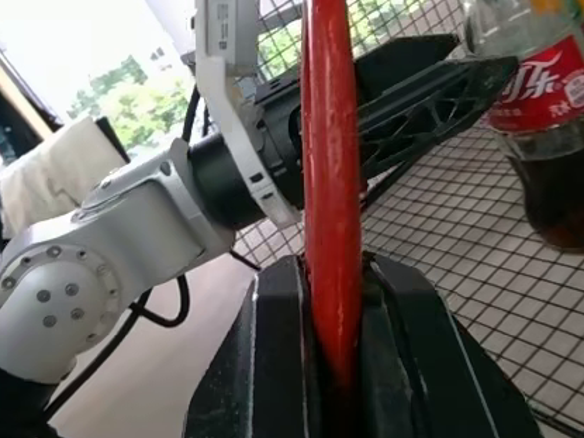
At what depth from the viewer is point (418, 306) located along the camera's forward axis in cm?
7.2

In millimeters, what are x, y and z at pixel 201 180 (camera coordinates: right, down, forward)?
(-39, -16, 243)

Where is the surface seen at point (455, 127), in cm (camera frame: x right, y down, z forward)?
(6.3, -3.5, 21.7)

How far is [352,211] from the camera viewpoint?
0.072m

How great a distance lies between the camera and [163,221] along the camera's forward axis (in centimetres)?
24.3

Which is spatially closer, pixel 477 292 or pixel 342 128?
pixel 342 128

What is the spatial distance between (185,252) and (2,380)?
0.332 feet

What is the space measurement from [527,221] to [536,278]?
47 millimetres

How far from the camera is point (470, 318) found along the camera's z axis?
278 mm

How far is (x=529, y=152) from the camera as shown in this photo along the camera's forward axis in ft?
0.824

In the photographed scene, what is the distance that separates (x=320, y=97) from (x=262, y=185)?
15.4 cm

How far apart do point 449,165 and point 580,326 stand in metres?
0.180

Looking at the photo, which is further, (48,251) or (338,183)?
(48,251)

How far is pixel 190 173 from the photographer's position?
0.244 meters

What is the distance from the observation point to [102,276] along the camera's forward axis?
0.239 m

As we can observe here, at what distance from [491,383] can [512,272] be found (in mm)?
243

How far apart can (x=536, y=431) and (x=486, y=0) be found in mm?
210

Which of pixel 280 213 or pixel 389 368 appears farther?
pixel 280 213

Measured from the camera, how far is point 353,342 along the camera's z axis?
0.070 meters

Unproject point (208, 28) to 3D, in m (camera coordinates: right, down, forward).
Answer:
(-0.032, -0.074, 0.217)

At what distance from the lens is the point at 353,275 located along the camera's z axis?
0.236 ft
